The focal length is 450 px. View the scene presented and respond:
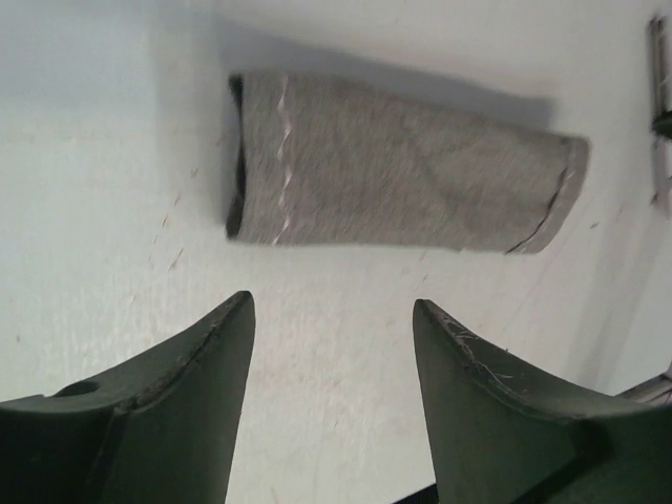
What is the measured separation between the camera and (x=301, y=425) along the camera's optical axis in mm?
306

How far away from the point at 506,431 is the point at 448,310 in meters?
0.292

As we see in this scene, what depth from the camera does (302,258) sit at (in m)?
0.262

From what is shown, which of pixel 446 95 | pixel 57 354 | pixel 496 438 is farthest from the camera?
pixel 446 95

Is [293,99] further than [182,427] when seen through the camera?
Yes

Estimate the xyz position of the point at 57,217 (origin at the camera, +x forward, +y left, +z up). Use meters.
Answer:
(0.188, 0.117, 0.014)

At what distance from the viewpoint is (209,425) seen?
9.8 centimetres

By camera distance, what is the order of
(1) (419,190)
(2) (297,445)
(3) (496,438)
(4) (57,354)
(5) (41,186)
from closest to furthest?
1. (3) (496,438)
2. (5) (41,186)
3. (4) (57,354)
4. (1) (419,190)
5. (2) (297,445)

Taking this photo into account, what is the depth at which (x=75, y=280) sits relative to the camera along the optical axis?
0.654 feet

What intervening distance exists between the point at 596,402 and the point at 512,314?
0.364m

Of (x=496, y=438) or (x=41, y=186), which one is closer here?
(x=496, y=438)

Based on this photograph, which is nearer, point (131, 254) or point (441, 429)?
point (441, 429)

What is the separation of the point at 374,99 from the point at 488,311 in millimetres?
231

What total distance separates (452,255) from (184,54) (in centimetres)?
22.3

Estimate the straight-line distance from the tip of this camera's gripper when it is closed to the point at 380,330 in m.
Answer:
0.175

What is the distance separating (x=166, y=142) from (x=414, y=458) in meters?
0.335

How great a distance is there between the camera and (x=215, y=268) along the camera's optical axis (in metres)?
0.234

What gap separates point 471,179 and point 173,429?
24.5 cm

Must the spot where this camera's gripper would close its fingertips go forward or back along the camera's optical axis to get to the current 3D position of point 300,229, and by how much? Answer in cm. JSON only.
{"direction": "forward", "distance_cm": 7.2}

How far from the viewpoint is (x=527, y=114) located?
1.075 feet

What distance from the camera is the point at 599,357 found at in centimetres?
54.4

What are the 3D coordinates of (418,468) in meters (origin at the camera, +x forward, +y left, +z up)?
(0.405, -0.074, -0.196)

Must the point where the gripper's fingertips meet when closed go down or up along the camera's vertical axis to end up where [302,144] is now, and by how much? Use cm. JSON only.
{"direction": "up", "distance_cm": 6.7}

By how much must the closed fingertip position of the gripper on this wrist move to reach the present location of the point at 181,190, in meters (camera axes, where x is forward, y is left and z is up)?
(0.062, 0.072, 0.047)

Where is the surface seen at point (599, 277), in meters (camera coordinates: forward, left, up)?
(0.472, -0.277, -0.027)

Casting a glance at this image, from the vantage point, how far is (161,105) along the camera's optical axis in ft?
0.642

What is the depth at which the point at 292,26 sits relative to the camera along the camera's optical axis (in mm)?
215
